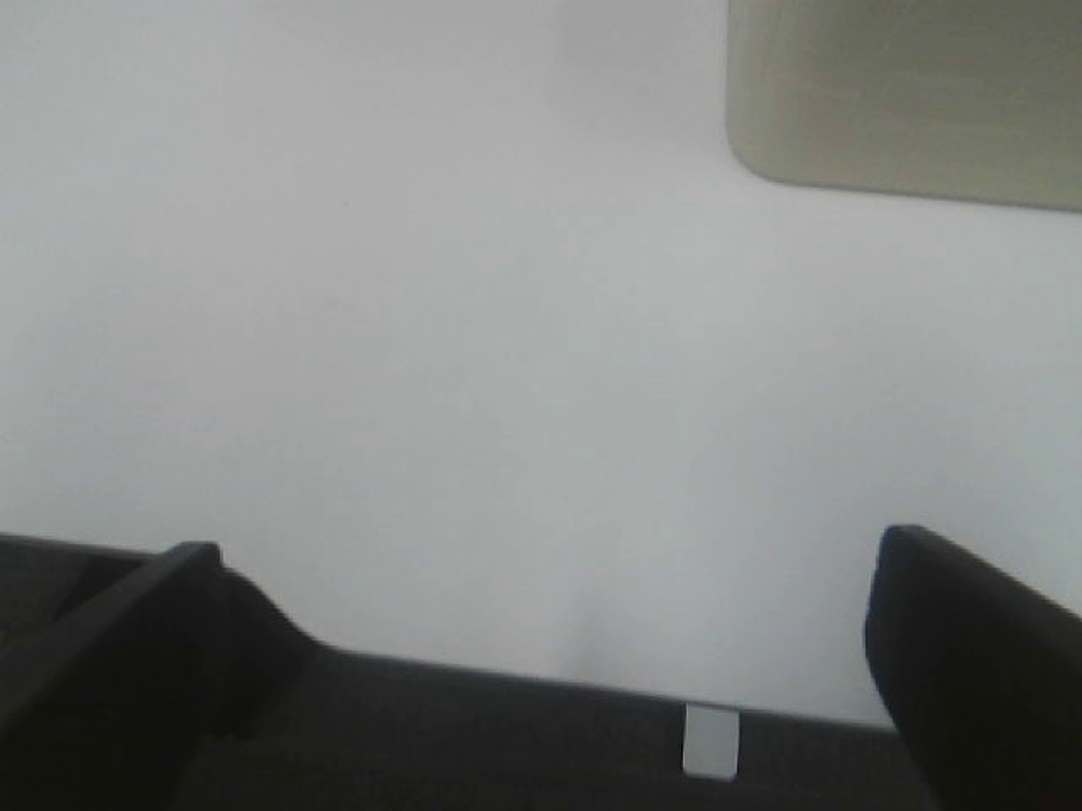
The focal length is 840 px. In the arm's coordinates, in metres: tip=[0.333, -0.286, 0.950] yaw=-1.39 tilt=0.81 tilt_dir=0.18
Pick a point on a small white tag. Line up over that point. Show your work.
Small white tag: at (710, 740)
Spot straight below the gripper: (526, 708)
Offset right in the image ≈ 0.065 m
Offset up in the image ≈ -0.011 m
Image right, in the arm's axes = (cos(yaw), sin(yaw)) = (cos(-1.39), sin(-1.39)) = (0.180, -0.984)
Image up, in the arm's axes = (-sin(yaw), cos(yaw)) = (0.984, 0.180)
Move = offset right * image right + offset up * image up = 0.065 * (0.180, -0.984) + (-0.011) * (0.984, 0.180) = (0.001, -0.066) m
Target = tip + move = (0.333, -0.286) + (0.001, -0.066) = (0.334, -0.352) m
Distance to move = sqrt(0.001^2 + (-0.066)^2) = 0.066 m
Lined up before the move (within 0.02 m)? 0.066 >= 0.02, so no
